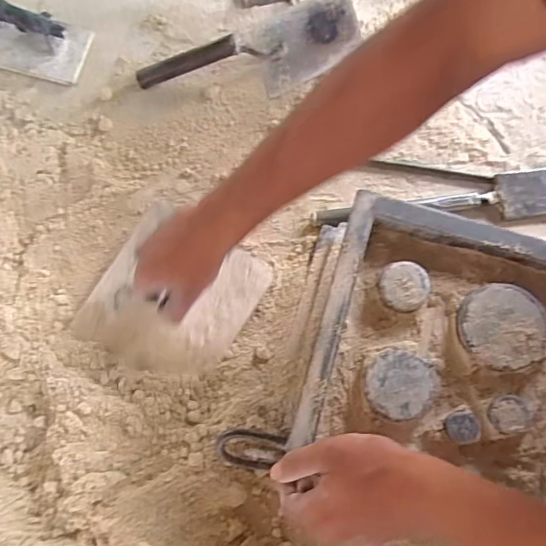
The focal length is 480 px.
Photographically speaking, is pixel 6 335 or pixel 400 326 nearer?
pixel 400 326

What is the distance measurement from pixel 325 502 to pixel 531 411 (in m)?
0.19

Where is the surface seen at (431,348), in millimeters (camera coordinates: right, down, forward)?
(141, 68, 426)

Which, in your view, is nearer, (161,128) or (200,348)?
(200,348)

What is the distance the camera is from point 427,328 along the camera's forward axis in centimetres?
43.1

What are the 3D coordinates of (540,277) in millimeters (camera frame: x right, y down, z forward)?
(244, 5, 443)

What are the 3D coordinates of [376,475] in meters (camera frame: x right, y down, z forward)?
(0.075, 0.148, 0.345)

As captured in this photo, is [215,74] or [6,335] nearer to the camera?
[6,335]

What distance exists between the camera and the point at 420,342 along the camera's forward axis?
1.406ft

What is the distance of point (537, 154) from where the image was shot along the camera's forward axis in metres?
0.60

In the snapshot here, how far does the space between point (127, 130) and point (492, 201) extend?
1.490ft

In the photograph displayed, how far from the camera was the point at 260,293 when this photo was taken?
528mm

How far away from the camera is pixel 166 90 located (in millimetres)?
626

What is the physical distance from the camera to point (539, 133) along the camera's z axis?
0.61 meters

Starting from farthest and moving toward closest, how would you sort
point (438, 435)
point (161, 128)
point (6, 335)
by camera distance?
1. point (161, 128)
2. point (6, 335)
3. point (438, 435)

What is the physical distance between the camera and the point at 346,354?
424 mm

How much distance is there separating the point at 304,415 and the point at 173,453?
159 mm

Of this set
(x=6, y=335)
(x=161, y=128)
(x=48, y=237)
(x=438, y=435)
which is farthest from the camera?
(x=161, y=128)

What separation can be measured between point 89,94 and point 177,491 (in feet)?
1.61

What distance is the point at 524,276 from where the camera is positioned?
1.462 feet

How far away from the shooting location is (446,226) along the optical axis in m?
0.43

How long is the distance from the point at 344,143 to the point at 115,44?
1.427 ft

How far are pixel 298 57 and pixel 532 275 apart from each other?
1.250 ft
